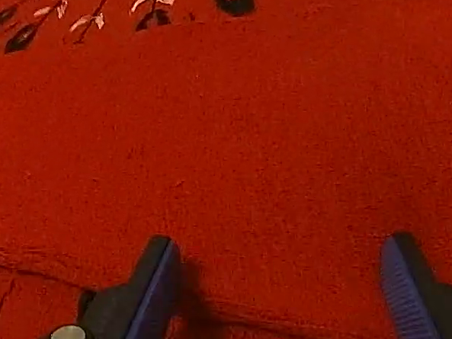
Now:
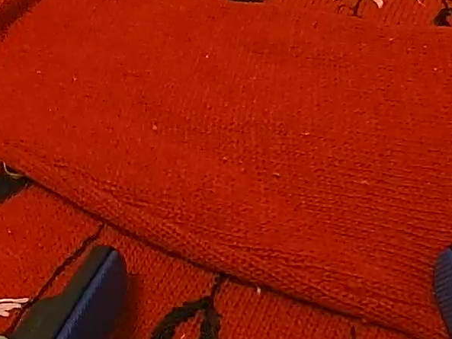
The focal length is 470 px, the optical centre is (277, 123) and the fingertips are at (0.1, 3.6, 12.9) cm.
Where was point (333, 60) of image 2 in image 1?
[40, 88]
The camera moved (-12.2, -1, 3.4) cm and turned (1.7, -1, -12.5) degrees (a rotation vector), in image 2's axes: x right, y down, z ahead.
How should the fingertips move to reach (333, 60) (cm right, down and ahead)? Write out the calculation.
Same point in image 1: (40, 88)
Lens distortion: too large to triangulate
Depth ≈ 17.2 cm
Right of the camera = (x − centre x) × depth ÷ focal length = (333 − 277) × 17.2 ÷ 470 = 2.0 cm
Down from the camera = (y − centre y) × depth ÷ focal length = (60 − 123) × 17.2 ÷ 470 = -2.3 cm
Offset = (right, down, depth) − fingertips = (2.0, -2.3, 17.2) − (0.1, 3.6, 12.9) = (1.9, -5.9, 4.3) cm
Would closing now pinch that exact spot? no
